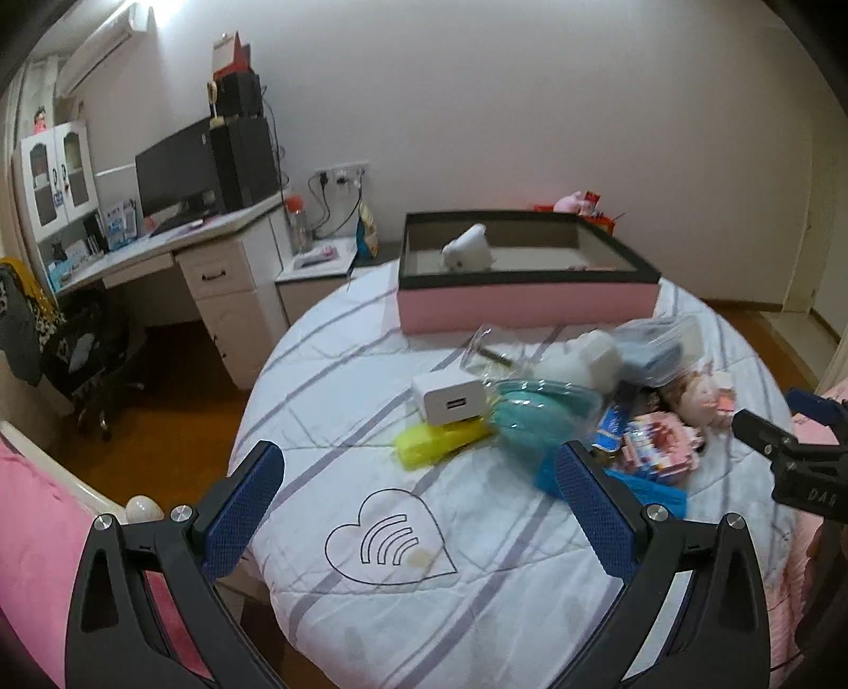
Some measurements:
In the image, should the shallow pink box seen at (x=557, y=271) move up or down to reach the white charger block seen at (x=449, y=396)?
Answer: down
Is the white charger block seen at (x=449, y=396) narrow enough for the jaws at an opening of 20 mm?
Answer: no
